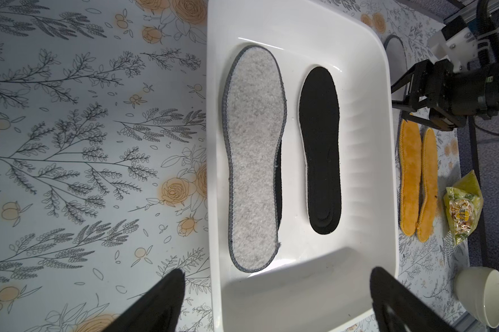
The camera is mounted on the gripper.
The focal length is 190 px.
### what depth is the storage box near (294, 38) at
About 25.6 centimetres

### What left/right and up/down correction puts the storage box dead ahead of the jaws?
Right by 2.7 centimetres, up by 11.8 centimetres

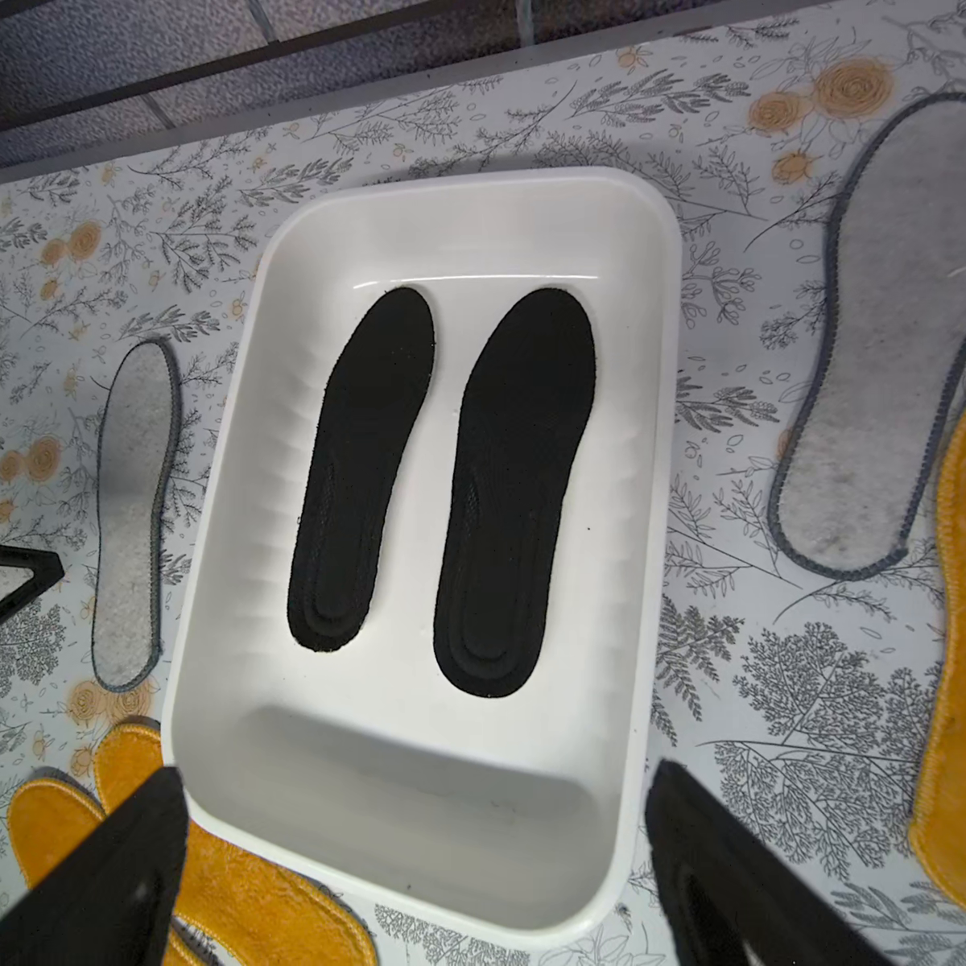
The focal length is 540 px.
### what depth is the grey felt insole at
About 28.5 centimetres

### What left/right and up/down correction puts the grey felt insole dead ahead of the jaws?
Right by 25.9 centimetres, up by 2.7 centimetres

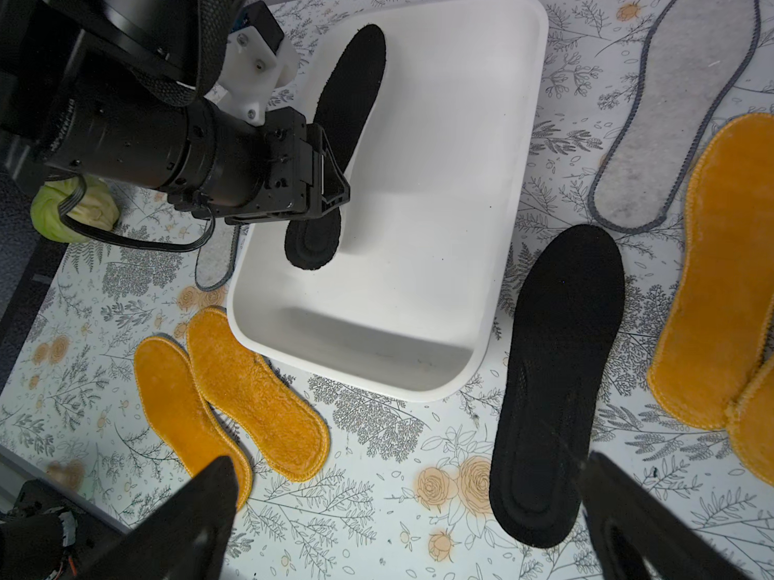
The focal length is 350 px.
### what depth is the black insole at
About 33.2 centimetres

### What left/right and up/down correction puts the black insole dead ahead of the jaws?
Left by 4.9 centimetres, up by 8.7 centimetres

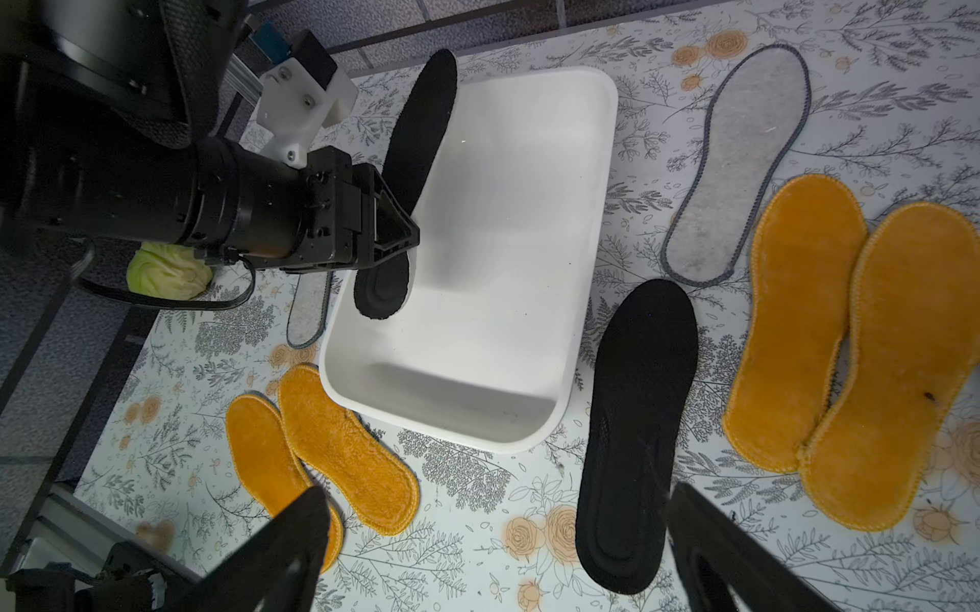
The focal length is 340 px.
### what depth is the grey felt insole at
About 32.8 centimetres

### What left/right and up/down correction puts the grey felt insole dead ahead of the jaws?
Right by 23.5 centimetres, up by 6.2 centimetres

